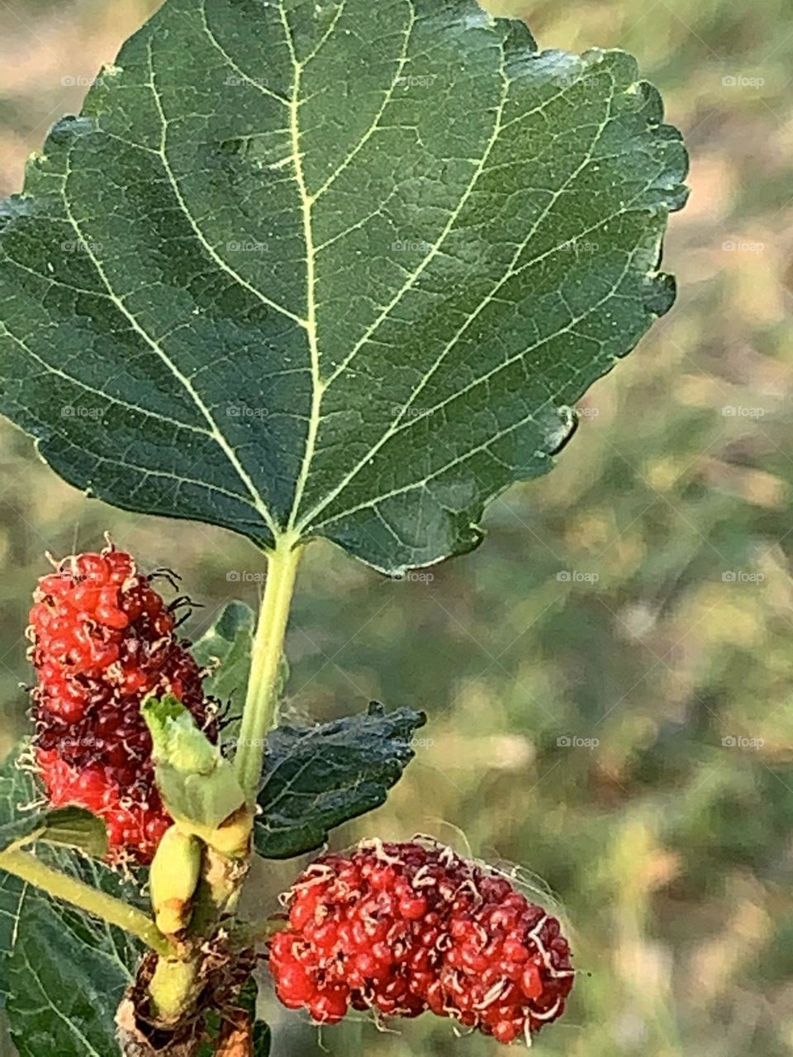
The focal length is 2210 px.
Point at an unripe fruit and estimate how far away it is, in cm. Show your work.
Position in the image: (420, 943)
Edges: (289, 920), (572, 969)
Size in pixels = √((572 − 289)² + (969 − 920)²) = 287 px
True size ≈ 2.4 cm
Distance from the camera = focal length × true size / size in pixels = 2210 × 2.4 / 287 = 18.5 cm
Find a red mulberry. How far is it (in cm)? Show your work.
Position in the image: (106, 691)
Edges: (95, 554), (119, 856)
Size in pixels = √((119 − 95)² + (856 − 554)²) = 303 px
True size ≈ 2.5 cm
Distance from the camera = focal length × true size / size in pixels = 2210 × 2.5 / 303 = 18.2 cm
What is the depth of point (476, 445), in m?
0.193
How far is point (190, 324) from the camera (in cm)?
19.9
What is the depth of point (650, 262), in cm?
19.1
